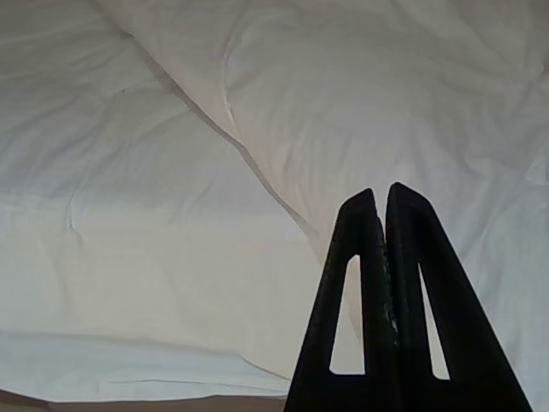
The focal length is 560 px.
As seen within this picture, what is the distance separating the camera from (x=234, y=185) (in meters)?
0.50

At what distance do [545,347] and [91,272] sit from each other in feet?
1.38

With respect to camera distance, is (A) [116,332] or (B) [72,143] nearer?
(B) [72,143]

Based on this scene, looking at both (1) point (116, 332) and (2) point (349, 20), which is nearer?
(2) point (349, 20)

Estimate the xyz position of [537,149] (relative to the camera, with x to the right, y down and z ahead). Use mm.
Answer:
(212, -46, 432)

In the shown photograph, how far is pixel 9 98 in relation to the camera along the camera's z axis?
625mm

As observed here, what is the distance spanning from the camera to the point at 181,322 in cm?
58.2

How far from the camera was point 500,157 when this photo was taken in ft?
1.37

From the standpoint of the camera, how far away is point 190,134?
0.54 m

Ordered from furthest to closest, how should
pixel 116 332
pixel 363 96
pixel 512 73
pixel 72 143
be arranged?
pixel 116 332
pixel 72 143
pixel 512 73
pixel 363 96

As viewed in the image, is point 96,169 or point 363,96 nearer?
point 363,96

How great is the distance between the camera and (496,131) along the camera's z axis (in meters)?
0.45

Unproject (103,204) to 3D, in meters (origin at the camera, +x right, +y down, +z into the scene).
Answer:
(-0.152, -0.001, 0.519)

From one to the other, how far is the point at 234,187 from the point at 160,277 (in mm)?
123

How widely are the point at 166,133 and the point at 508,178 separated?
0.32 metres

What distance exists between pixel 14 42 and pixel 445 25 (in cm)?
52.3

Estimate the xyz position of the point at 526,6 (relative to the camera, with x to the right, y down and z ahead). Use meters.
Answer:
(0.287, -0.228, 0.618)

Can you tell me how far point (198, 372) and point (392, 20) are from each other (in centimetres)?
42.2

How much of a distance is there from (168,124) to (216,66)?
92 mm

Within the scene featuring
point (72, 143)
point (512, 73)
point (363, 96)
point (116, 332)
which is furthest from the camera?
point (116, 332)

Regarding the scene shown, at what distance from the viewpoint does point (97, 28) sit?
741 millimetres

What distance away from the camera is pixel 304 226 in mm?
461

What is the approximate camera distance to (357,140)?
41.1cm
